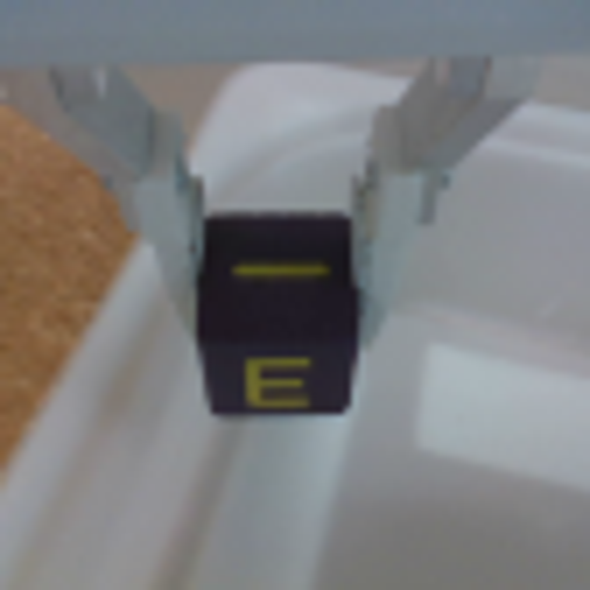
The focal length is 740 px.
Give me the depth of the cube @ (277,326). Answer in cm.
17.0
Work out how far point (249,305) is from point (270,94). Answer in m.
0.107
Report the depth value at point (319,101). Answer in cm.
25.7
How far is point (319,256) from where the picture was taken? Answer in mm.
178
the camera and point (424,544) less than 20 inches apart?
yes
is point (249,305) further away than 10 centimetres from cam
yes
